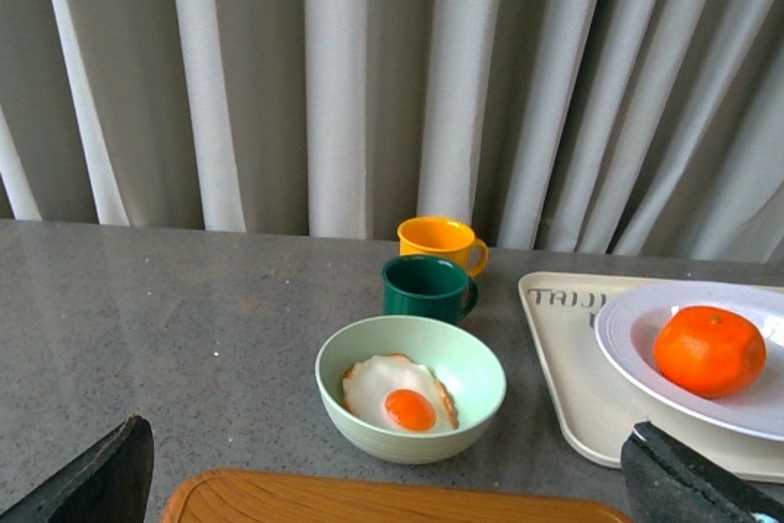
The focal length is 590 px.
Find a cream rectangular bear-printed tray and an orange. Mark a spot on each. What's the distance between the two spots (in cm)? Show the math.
Cream rectangular bear-printed tray: pixel (600, 405), depth ~ 45.1 cm
Orange: pixel (709, 350), depth ~ 42.4 cm
Gap across the image ~ 8.2 cm
Depth gap = 45.1 - 42.4 = 2.7 cm
Distance = sqrt(gap across the image**2 + depth gap**2) = sqrt(8.2**2 + 2.7**2) = 8.6 cm
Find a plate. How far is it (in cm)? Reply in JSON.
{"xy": [629, 321], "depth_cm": 50.1}
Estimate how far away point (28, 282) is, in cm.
60.9
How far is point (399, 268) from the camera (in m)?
0.513
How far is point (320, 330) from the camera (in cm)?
53.4
